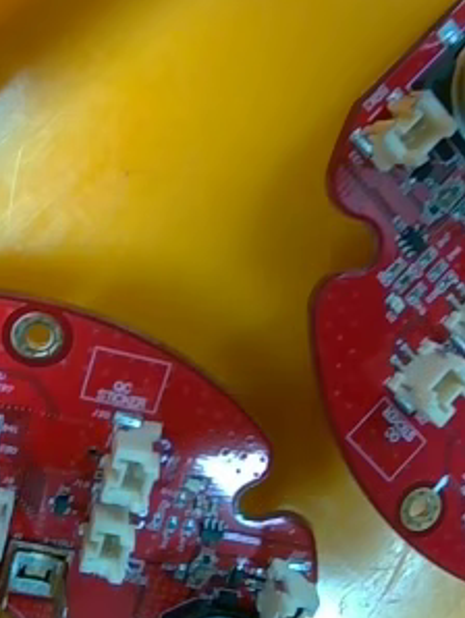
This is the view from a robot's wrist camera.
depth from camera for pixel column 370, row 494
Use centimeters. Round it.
11 cm
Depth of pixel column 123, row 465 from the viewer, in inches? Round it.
4 in
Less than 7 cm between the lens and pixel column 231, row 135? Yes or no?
No
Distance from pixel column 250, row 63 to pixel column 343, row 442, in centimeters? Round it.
5 cm
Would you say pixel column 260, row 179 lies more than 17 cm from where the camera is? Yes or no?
No
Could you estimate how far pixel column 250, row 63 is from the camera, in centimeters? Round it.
10 cm
